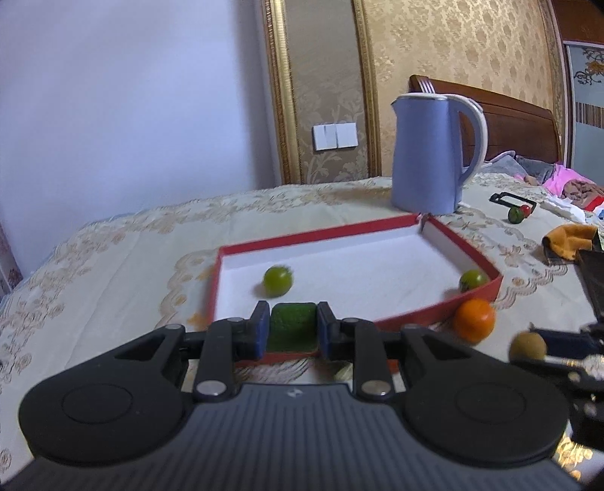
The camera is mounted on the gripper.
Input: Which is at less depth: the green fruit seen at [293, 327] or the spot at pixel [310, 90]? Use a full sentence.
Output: Comparing how far the green fruit seen at [293, 327] and the spot at pixel [310, 90] are from the camera, the nearer is the green fruit seen at [293, 327].
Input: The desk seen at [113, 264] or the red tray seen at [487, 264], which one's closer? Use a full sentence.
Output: Looking at the red tray seen at [487, 264] and the desk seen at [113, 264], the camera sits closer to the red tray.
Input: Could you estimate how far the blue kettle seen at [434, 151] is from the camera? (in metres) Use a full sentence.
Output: The blue kettle seen at [434, 151] sits 0.450 m from the camera.
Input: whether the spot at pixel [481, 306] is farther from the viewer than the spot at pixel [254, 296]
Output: No
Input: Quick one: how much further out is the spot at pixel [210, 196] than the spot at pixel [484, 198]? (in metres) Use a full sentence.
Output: The spot at pixel [210, 196] is more remote from the camera than the spot at pixel [484, 198] by 0.440 m.
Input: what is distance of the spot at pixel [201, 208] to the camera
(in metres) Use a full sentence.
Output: The camera is separated from the spot at pixel [201, 208] by 0.659 m.
